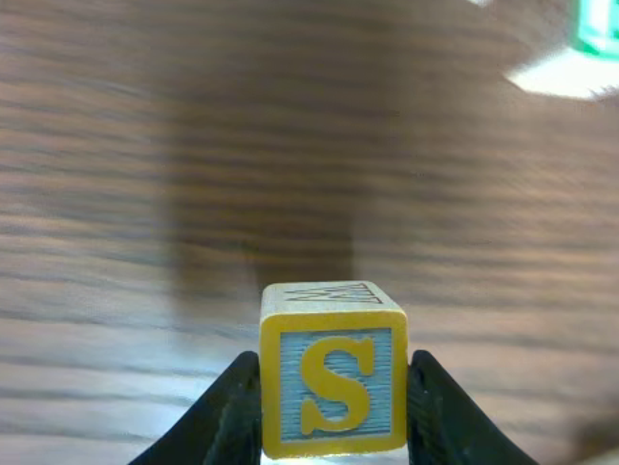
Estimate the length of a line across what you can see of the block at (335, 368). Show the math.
True span ≈ 2.8 cm
Edge pixels: (262, 371), (407, 366)
Apparent span = √((407 - 262)² + (371 - 366)²) = 145 px
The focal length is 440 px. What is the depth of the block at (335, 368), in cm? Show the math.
Distance = focal length · true span / apparent span = 440 · 2.8 / 145 = 8.5 cm
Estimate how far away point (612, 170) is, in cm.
15.1
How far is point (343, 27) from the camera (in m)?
0.133
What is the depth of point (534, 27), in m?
0.143
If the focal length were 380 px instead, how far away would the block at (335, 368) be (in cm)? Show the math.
Distance = focal length · true span / apparent span = 380 · 2.8 / 145 = 7.3 cm
